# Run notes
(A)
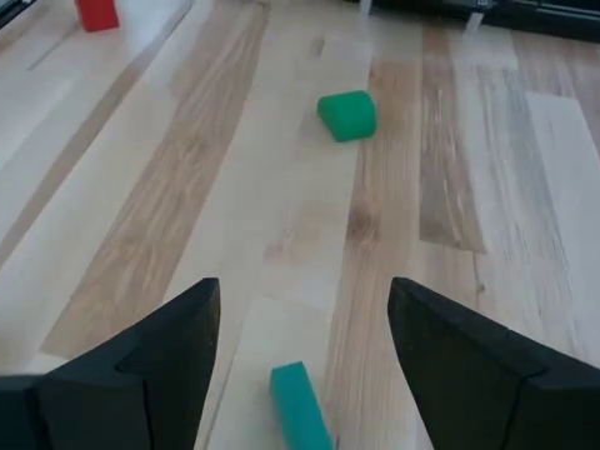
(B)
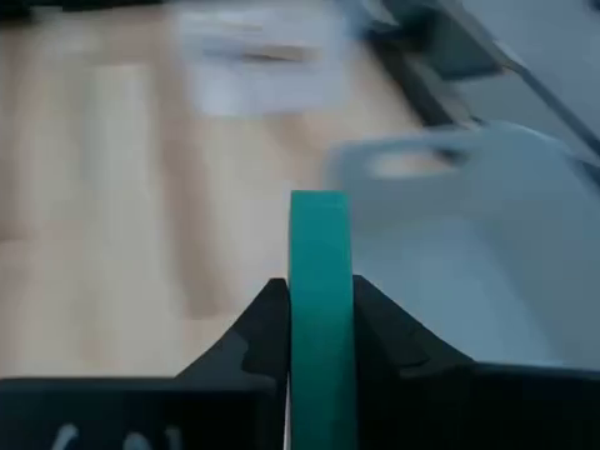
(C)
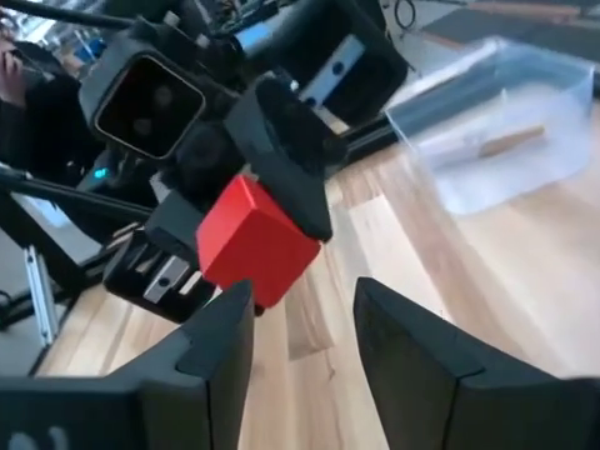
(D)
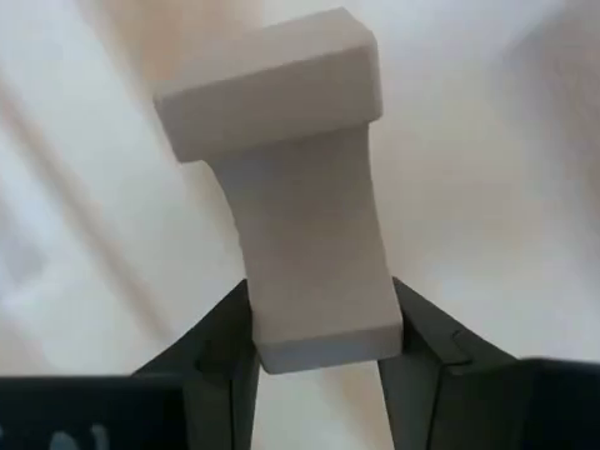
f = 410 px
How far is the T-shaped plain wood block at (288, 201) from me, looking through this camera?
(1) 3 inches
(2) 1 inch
1

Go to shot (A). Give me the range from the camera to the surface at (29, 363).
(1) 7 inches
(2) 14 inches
1

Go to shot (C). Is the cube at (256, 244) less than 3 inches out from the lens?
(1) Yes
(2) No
2

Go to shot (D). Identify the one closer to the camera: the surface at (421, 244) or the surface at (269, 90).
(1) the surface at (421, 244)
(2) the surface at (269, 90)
2

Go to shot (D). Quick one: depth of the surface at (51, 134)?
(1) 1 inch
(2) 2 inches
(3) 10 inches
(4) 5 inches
4

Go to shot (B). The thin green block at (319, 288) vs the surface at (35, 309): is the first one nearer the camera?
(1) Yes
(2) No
1

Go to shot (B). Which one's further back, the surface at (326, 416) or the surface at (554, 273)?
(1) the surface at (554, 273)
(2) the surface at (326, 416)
1

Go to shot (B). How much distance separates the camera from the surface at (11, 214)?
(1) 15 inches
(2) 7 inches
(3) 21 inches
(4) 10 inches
4

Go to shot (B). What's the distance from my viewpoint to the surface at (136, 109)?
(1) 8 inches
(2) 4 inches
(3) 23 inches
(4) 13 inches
4

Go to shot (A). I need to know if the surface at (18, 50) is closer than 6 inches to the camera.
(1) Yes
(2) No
2

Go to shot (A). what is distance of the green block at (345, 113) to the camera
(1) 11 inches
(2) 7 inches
1

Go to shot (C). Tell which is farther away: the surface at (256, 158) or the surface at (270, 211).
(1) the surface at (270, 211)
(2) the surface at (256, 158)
2

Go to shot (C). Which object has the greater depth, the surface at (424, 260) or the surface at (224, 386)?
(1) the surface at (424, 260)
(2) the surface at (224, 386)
1

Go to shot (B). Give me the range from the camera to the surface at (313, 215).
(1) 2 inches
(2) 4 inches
2

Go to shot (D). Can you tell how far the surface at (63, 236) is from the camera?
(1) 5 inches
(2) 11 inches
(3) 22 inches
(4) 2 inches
1

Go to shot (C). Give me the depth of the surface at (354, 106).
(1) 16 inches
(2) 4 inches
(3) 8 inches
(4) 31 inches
3

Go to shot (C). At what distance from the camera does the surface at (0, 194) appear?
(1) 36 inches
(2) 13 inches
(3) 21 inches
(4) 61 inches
3

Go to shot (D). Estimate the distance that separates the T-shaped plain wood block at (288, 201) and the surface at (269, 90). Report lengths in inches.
1 inch

